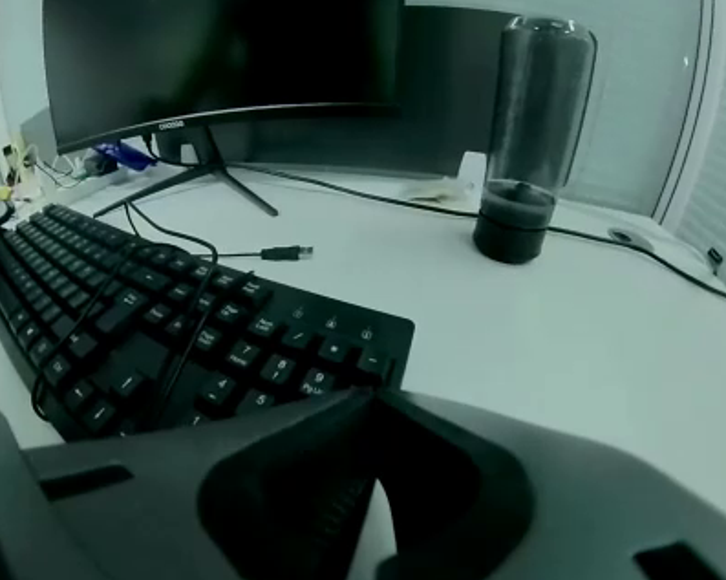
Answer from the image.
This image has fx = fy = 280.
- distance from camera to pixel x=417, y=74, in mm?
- approximately 300mm
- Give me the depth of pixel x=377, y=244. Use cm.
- approximately 26.6cm
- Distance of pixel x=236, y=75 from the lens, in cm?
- approximately 26.1cm
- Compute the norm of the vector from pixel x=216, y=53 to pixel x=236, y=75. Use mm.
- approximately 41mm
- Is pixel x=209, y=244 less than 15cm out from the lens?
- no
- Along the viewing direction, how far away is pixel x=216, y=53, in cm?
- approximately 24.3cm
